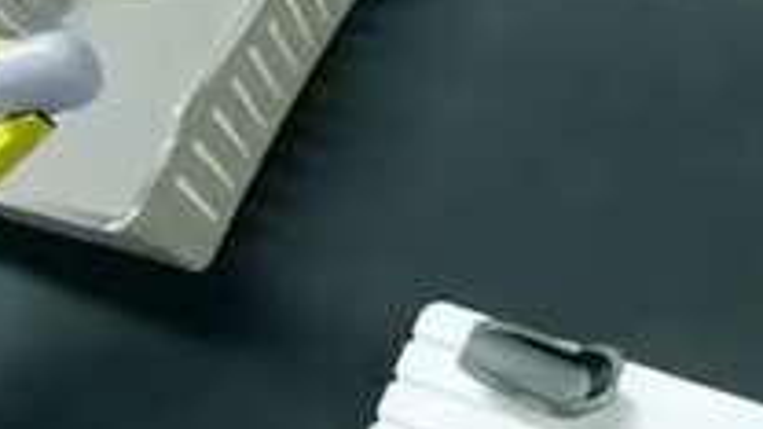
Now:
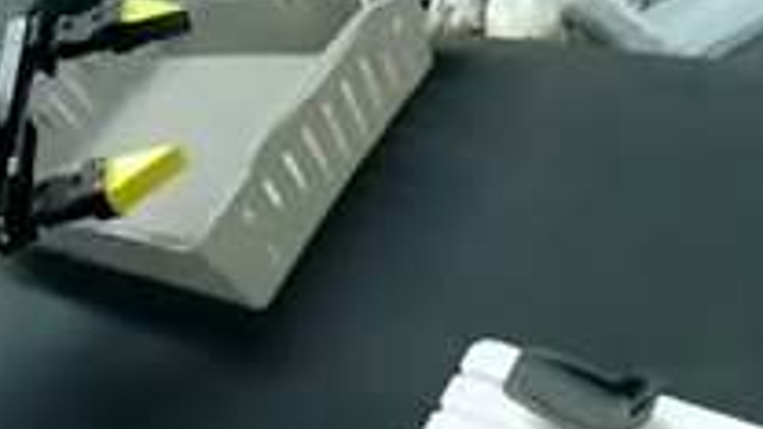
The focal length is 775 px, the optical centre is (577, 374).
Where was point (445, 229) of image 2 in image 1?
[387, 175]
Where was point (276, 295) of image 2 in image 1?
[217, 254]
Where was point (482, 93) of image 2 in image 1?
[417, 18]
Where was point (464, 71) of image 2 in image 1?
out of view
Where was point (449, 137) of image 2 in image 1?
[385, 70]
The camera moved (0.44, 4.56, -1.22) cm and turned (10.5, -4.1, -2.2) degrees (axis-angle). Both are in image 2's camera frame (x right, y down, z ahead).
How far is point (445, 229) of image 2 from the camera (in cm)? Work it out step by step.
Match in image 1: (387, 175)
Lens distortion: too large to triangulate
Depth by eye: about 41.5 cm
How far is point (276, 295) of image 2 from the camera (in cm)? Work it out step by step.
Match in image 1: (217, 254)
Lens distortion: too large to triangulate
Depth by eye: about 41.7 cm
